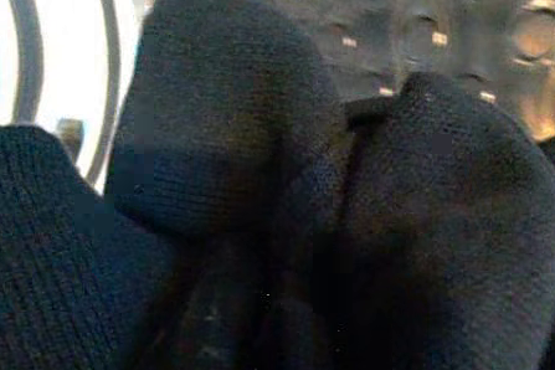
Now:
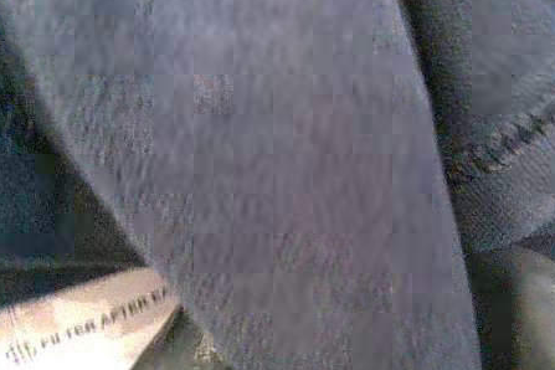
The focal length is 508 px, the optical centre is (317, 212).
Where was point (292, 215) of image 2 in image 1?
out of view
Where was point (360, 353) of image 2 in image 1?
out of view
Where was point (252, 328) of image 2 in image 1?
out of view
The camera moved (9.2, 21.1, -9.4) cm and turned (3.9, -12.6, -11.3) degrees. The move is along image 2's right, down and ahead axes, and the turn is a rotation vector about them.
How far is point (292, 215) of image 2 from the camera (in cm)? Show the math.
In image 1: out of view, so can't triangulate
Estimated depth: about 5.5 cm
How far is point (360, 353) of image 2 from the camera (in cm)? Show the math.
In image 1: out of view, so can't triangulate
Estimated depth: about 5.7 cm
